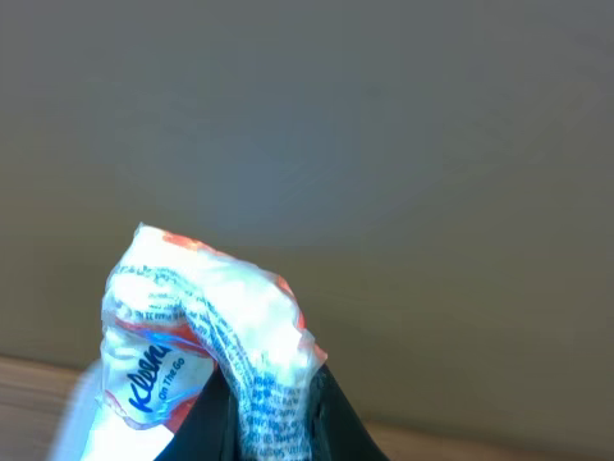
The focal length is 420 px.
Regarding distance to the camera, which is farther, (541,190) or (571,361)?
(571,361)

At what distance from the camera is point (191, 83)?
166mm

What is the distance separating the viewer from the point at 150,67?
6.40 inches

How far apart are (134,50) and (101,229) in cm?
9.2

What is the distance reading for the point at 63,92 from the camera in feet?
0.551

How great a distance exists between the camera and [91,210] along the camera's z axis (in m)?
0.199

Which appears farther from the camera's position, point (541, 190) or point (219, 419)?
point (541, 190)

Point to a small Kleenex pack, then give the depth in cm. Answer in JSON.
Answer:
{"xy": [205, 331], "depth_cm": 8.7}

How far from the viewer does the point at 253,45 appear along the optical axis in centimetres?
15.8

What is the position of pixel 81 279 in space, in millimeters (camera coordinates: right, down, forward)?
(-126, 28, 222)

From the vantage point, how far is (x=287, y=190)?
0.626 feet

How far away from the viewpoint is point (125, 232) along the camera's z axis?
0.206 m

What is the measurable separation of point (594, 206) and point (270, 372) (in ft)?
0.586

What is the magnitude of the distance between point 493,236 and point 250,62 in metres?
0.136

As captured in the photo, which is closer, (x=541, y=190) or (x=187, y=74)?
(x=187, y=74)

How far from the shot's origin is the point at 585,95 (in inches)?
6.59

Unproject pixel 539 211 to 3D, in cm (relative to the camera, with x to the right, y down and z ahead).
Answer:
(10.4, -0.8, 19.5)

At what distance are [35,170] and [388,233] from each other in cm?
17.2
